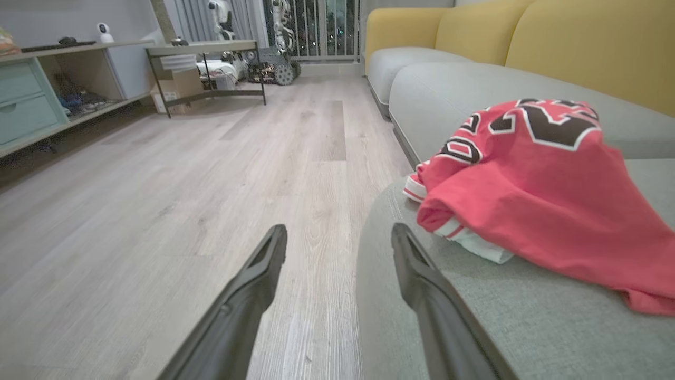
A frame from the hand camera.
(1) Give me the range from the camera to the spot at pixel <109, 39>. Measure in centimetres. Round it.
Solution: 194
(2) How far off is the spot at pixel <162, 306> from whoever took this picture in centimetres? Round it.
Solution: 62
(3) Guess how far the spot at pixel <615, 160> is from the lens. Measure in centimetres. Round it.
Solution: 17
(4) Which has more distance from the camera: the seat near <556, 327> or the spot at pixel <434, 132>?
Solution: spot at pixel <434, 132>
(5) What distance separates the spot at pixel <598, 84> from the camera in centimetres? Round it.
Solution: 87
